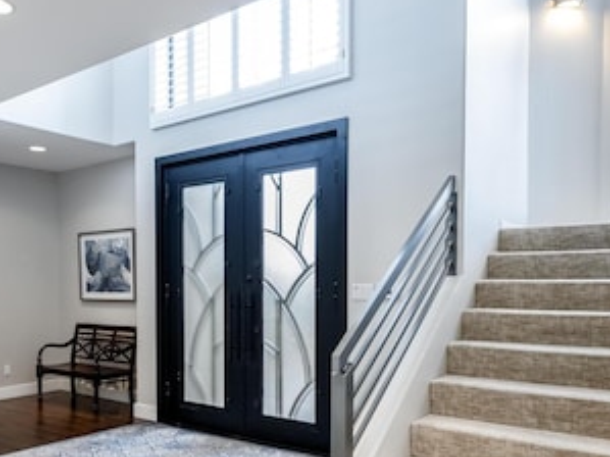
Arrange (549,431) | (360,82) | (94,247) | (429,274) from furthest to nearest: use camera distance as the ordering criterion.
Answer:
1. (94,247)
2. (360,82)
3. (429,274)
4. (549,431)

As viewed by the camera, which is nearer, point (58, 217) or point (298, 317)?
point (298, 317)

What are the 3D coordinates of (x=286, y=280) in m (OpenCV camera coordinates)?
(-0.16, 0.42, 4.64)

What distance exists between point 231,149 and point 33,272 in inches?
128

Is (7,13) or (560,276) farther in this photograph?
(560,276)

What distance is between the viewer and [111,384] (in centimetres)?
595

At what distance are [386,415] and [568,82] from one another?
3322 mm

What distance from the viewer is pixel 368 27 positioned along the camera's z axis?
447 cm

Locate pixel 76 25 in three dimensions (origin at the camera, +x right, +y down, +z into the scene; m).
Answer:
(-1.23, -1.07, 3.21)

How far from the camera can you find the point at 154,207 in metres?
5.43

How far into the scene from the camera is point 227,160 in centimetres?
503

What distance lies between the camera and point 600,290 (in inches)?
138

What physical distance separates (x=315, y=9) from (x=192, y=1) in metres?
1.94

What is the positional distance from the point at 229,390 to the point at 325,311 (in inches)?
45.6

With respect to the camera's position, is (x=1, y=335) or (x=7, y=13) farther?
(x=1, y=335)

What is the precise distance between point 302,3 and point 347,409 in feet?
11.2

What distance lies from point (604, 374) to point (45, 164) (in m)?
5.80

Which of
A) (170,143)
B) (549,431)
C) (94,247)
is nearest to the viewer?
(549,431)

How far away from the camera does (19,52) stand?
3.51m

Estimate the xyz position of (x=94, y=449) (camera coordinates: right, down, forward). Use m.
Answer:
(-1.59, 1.67, 4.13)

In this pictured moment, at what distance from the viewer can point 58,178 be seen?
275 inches

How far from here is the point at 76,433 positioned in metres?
4.62

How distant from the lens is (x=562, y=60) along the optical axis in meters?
5.03
